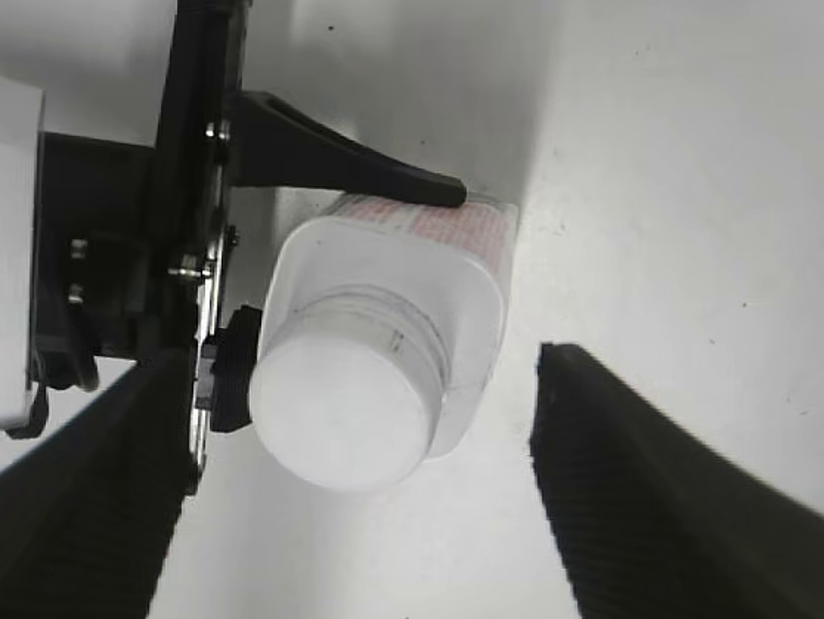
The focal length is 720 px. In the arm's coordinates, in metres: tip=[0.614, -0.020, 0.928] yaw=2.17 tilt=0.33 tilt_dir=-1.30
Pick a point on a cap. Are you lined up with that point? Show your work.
Cap: at (335, 415)
Spot straight below the gripper: (395, 344)
Error right in the image ≈ -0.010 m
Error up in the image ≈ -0.013 m
Image right, in the arm's axes = (cos(yaw), sin(yaw)) = (cos(2.17), sin(2.17)) = (-0.564, 0.826)
Image up, in the arm's axes = (-sin(yaw), cos(yaw)) = (-0.826, -0.564)
Move = error right * image right + error up * image up = -0.010 * (-0.564, 0.826) + (-0.013) * (-0.826, -0.564) = (0.016, -0.001) m
Target = tip + move = (0.614, -0.020) + (0.016, -0.001) = (0.630, -0.021) m
Length of the move = sqrt(0.016^2 + (-0.001)^2) = 0.016 m
Lined up (within 0.02 m)? 0.016 < 0.02, so yes
